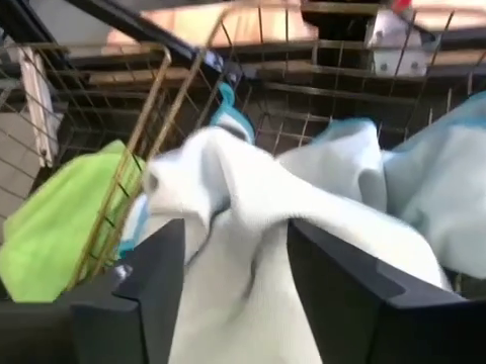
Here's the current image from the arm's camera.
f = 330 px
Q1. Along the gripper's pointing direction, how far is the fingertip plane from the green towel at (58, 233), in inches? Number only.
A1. 7.2

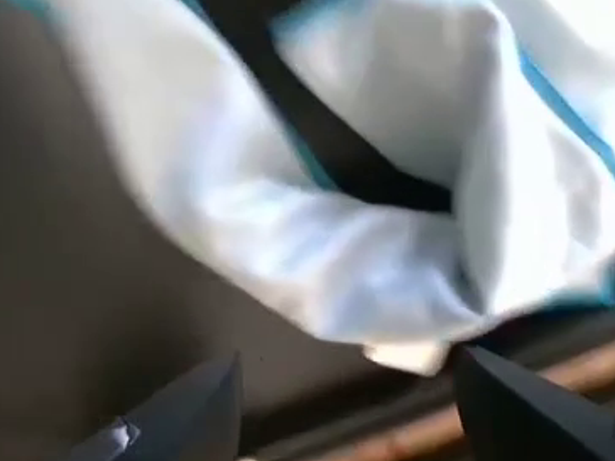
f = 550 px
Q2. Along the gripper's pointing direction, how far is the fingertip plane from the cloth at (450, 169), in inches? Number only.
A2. 4.5

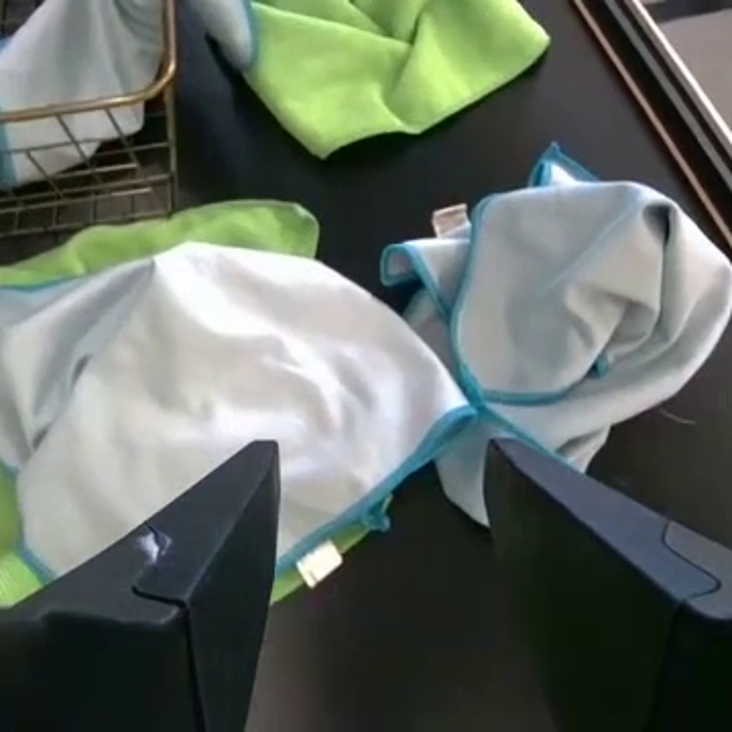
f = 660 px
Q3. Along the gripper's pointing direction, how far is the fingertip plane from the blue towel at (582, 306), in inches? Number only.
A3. 8.6

